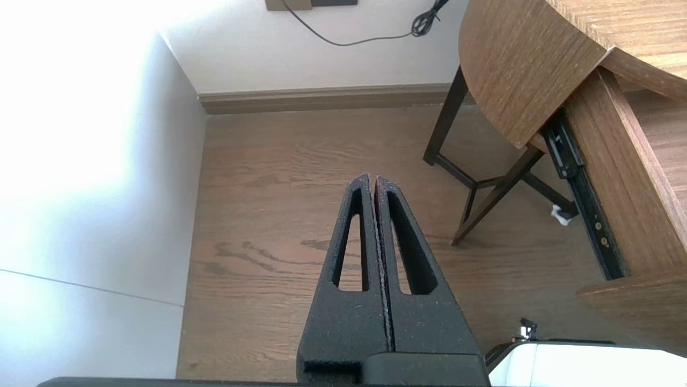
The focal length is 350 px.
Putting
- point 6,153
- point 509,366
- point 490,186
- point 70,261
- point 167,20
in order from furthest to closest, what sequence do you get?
point 490,186, point 167,20, point 509,366, point 70,261, point 6,153

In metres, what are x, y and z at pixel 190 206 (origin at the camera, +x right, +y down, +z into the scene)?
(-0.373, 0.019, 0.846)

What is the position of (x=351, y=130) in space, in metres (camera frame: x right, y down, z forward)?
(0.020, -0.188, 0.972)

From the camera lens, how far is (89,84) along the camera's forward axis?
49.1cm

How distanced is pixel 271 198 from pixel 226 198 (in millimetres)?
116

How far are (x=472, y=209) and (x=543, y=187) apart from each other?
0.177 meters

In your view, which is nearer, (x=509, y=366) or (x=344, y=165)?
(x=509, y=366)

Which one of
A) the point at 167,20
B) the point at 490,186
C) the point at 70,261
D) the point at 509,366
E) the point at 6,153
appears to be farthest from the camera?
the point at 490,186

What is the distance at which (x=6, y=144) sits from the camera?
36.1 cm

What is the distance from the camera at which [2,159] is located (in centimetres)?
35.6

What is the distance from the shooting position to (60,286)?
1.410 feet

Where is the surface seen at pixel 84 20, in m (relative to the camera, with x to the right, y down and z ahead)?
(-0.365, -0.251, 0.486)

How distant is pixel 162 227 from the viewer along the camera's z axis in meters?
0.699

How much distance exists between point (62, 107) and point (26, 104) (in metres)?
0.054

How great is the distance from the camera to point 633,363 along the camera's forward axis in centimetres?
54.2

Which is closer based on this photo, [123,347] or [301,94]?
[123,347]

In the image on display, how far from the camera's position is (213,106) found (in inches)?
37.75

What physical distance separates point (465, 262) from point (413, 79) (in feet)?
1.595

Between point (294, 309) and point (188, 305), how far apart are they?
246 millimetres

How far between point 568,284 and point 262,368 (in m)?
0.711

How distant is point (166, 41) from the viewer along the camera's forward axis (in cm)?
74.1

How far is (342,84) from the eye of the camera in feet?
3.023
